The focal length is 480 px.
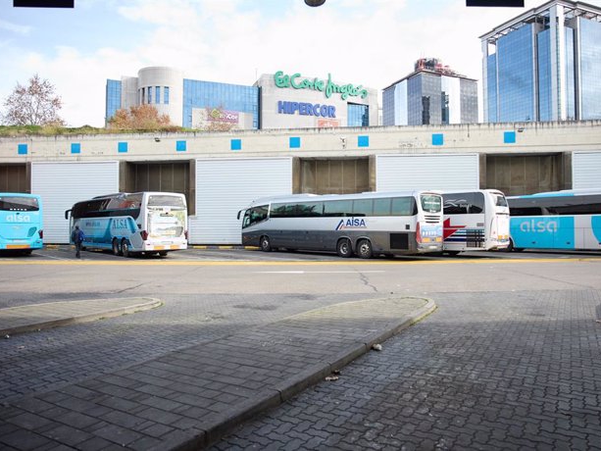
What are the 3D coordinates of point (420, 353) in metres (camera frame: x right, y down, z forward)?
(1.36, 1.45, 5.37)

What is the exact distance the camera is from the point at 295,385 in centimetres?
408

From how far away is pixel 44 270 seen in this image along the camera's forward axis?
16.4 metres

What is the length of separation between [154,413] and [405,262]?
55.3 feet

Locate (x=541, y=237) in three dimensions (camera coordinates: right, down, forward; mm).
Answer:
(12634, 642, 24638)

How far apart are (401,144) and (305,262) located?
15.0 metres

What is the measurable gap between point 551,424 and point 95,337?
17.0ft

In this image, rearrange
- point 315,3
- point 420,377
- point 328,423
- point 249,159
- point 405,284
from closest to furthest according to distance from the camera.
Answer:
point 328,423 → point 420,377 → point 315,3 → point 405,284 → point 249,159

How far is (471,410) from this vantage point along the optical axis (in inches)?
148

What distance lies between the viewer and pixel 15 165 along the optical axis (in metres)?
35.2

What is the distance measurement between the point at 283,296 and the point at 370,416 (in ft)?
20.7

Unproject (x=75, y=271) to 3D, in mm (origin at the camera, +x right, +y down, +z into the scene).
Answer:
(-7419, 1508, 16059)

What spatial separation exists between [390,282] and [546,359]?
709cm

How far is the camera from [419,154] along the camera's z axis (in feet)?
101

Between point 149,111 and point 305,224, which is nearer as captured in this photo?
point 305,224

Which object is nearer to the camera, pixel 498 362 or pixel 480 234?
pixel 498 362

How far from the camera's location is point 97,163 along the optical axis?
110 feet

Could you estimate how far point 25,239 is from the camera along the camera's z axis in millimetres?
23914

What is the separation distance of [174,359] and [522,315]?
555 cm

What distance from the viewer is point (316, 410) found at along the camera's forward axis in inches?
149

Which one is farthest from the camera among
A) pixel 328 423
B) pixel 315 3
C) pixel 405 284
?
pixel 405 284

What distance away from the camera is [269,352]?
508cm

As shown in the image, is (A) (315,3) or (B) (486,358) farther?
(A) (315,3)
